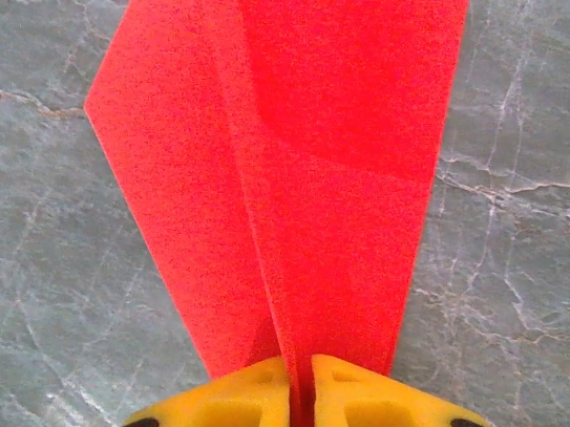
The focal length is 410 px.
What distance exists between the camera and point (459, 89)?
0.356 feet

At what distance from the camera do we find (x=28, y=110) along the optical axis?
120 mm

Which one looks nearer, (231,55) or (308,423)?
(308,423)

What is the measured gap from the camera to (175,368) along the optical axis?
98 millimetres

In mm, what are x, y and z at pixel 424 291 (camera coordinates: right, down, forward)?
(34, 19, 97)

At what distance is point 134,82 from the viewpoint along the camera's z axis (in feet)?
0.378

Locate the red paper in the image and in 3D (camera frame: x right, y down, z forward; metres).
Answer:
(310, 162), at (0.006, -0.012, 0.100)

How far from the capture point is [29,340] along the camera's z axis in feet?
0.340

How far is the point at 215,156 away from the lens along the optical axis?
0.106 m

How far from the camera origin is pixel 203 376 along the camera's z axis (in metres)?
0.097

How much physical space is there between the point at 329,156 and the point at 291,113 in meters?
0.015

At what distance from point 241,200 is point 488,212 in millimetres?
61

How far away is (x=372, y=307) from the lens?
3.62 inches

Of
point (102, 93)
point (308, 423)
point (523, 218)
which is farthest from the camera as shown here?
point (102, 93)

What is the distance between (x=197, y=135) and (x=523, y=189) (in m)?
0.084

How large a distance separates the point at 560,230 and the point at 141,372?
0.107 meters

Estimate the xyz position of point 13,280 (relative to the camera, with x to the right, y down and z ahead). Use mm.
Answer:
(-70, 17, 108)

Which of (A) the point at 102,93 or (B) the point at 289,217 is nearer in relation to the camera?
(B) the point at 289,217
